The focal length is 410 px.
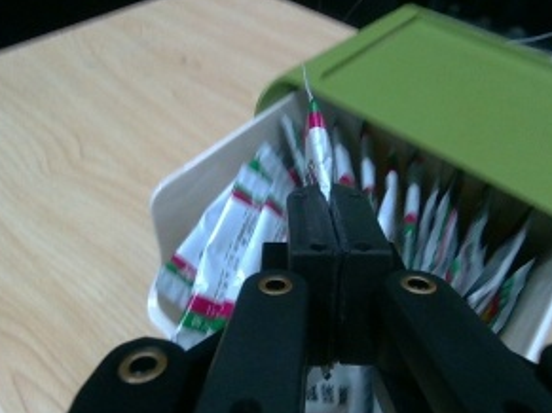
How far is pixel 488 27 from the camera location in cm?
190.0

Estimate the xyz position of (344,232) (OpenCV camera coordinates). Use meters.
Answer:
(0.015, 0.005, 0.089)

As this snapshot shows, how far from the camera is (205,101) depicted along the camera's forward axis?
391 mm

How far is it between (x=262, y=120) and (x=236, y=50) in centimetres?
30.6

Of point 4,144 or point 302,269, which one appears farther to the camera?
point 4,144

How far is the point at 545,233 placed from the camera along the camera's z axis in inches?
6.57

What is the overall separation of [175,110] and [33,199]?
14.2 centimetres

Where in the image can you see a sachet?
(317,146)

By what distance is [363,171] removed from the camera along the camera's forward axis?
197 mm

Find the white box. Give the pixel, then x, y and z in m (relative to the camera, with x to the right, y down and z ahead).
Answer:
(194, 190), at (-0.035, -0.007, 0.176)

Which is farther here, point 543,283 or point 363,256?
point 543,283

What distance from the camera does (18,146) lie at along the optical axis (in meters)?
0.333

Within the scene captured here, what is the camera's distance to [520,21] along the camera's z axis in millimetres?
1805

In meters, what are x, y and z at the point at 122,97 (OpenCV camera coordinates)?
(-0.144, -0.102, 0.386)

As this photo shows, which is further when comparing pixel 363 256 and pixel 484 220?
pixel 484 220

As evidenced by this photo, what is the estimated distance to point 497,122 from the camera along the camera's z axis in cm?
18.1

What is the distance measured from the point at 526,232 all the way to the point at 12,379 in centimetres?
25.8

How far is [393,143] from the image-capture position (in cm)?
21.8

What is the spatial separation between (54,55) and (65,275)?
282 millimetres
